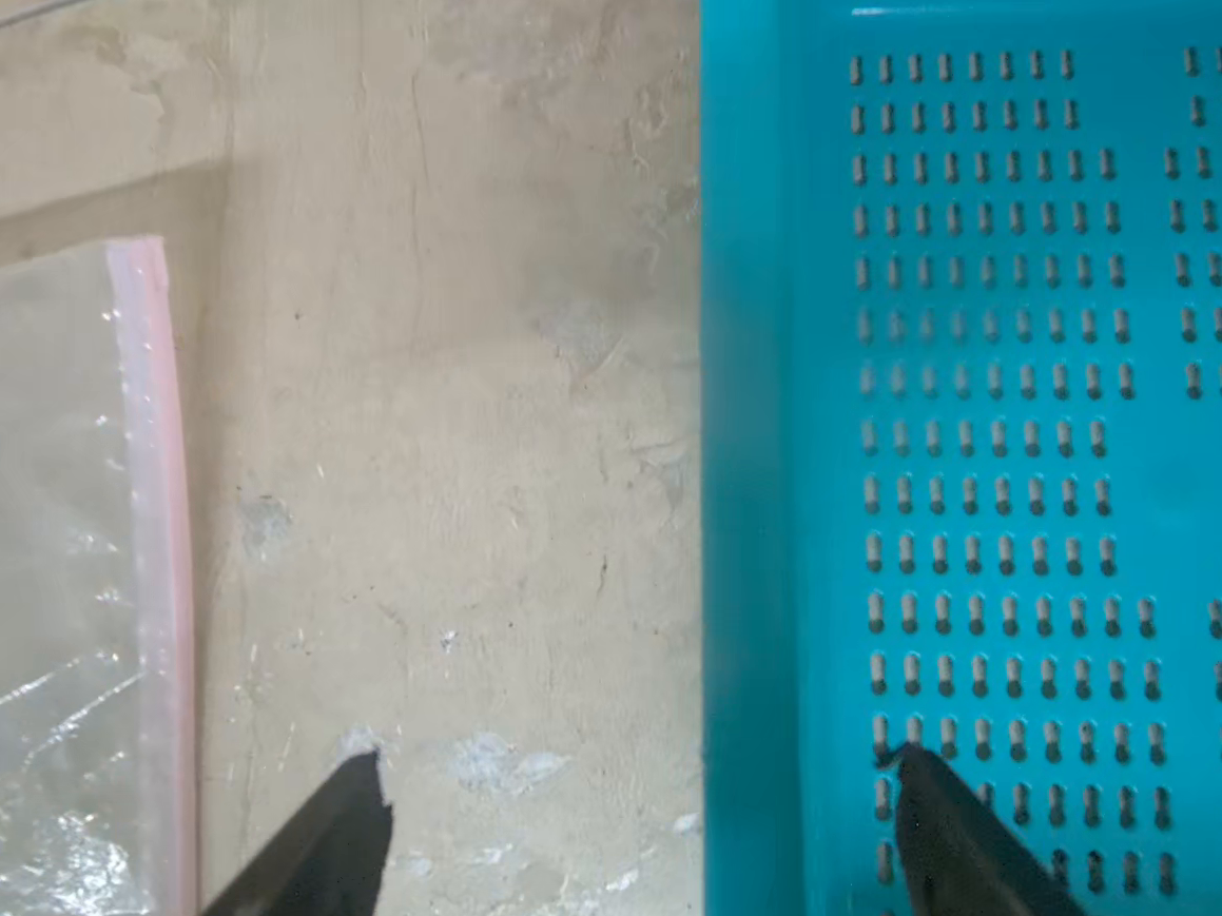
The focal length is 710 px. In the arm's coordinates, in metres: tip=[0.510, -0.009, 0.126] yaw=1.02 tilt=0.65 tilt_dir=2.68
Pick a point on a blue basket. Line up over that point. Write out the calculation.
Blue basket: pixel (1178, 60)
Spot straight below the gripper: (663, 659)
Gap right in the image: about 0.153 m
Gap up in the image: about 0.164 m
Image right, in the arm's axes = (cos(yaw), sin(yaw)) = (cos(1.02), sin(1.02)) = (0.523, 0.852)
Image up, in the arm's axes = (-sin(yaw), cos(yaw)) = (-0.852, 0.523)
Move = gap right * image right + gap up * image up = 0.153 * (0.523, 0.852) + 0.164 * (-0.852, 0.523) = (-0.060, 0.216) m
Target = tip + move = (0.510, -0.009) + (-0.060, 0.216) = (0.450, 0.207) m
Distance to move = sqrt((-0.060)^2 + 0.216^2) = 0.224 m
Lined up already (within 0.02 m)? 0.224 >= 0.02, so no
